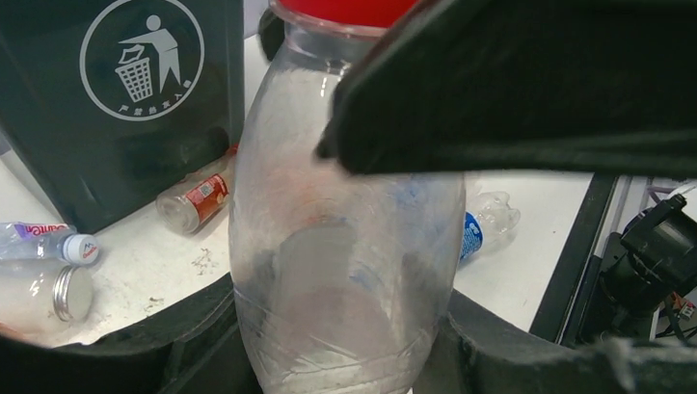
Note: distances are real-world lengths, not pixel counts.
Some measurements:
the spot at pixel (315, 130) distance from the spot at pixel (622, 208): 26.8 inches
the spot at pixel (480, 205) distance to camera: 22.6 inches
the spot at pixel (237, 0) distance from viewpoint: 18.5 inches
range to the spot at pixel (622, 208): 24.1 inches
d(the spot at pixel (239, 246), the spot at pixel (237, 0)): 17.9 inches
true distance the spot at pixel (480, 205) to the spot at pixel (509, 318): 6.5 inches
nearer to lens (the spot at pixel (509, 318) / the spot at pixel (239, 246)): the spot at pixel (239, 246)
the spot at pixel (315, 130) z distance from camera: 2.8 inches
